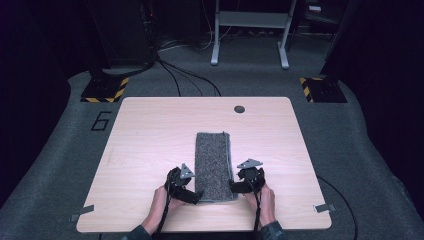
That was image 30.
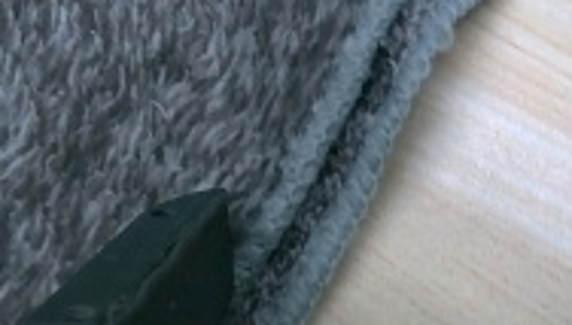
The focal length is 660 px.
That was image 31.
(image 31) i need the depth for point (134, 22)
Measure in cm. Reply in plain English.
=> Depth: 11.5 cm.
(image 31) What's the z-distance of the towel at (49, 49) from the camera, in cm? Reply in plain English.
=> It's roughly 11.3 cm from the lens.
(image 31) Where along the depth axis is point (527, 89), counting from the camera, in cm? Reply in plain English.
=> I'd say 11.9 cm.
